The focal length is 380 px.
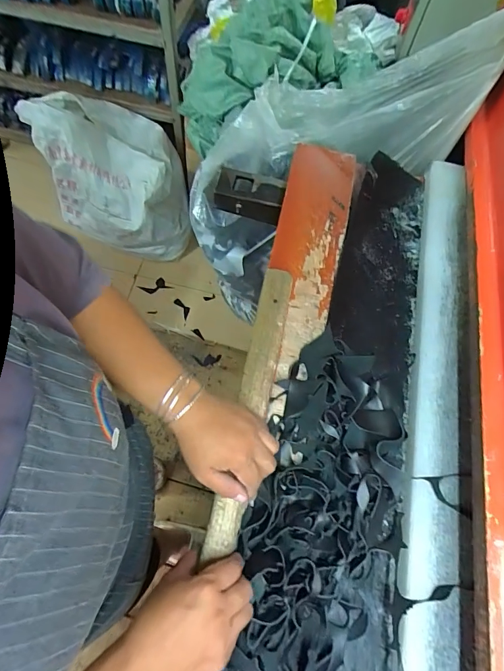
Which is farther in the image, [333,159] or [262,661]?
[333,159]

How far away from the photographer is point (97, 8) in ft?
3.686

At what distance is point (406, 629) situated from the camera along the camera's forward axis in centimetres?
40.1

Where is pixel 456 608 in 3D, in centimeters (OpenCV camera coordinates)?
(22.3, 29.8, 40.7)

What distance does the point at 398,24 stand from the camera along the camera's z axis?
3.473 feet

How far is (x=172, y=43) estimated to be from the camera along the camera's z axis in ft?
3.810

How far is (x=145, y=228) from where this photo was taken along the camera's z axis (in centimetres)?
141.0

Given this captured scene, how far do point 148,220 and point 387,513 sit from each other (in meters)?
1.244

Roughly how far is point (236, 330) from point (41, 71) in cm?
117.1

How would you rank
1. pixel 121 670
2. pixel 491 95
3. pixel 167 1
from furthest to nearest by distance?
pixel 167 1
pixel 491 95
pixel 121 670

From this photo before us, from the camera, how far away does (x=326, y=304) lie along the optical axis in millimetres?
569

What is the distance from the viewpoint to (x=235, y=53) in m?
0.955

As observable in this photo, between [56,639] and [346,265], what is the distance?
1.812ft

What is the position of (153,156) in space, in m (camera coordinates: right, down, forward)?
(-0.353, -0.645, 1.370)

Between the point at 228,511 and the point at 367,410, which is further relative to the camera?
the point at 367,410

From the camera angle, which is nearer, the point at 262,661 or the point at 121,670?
the point at 121,670

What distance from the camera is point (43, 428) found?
0.225 metres

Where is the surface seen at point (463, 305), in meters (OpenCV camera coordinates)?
(0.318, -0.045, 0.567)

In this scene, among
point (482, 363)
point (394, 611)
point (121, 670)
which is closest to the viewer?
point (121, 670)

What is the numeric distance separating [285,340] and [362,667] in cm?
38.6

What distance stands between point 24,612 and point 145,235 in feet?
4.475

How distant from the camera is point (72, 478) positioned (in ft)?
0.796

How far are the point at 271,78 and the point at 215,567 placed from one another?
40.65 inches
